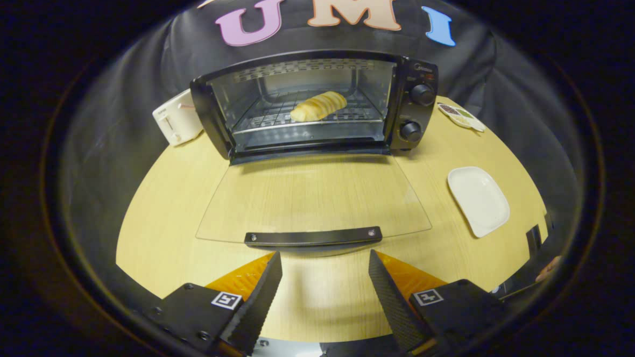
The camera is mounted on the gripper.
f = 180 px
**Say whether the toaster oven at (x=409, y=96) is located less than 30 centimetres from the camera that shot this. (yes/no)**
Yes.

**Of the point at (x=326, y=311) and the small dish at (x=461, y=116), which has the smaller depth? Tell me briefly.**
The point at (x=326, y=311), it seems.

**The pale golden bread roll at (x=318, y=106) — depth (cm)? Tell me briefly.**
Looks like 22.6 centimetres.

**Compute the depth of the point at (x=470, y=155) in camera coordinates. Report lengths in cm. Tell me briefly.**
Estimated at 29.0 centimetres.

**So how far away from us is the point at (x=256, y=207) in this picture (cm)? Tell me briefly.**
Estimated at 23.6 centimetres.

**What is the depth value of the point at (x=293, y=239) (cm)? Answer in a sentence.**
It's 16.2 centimetres away.

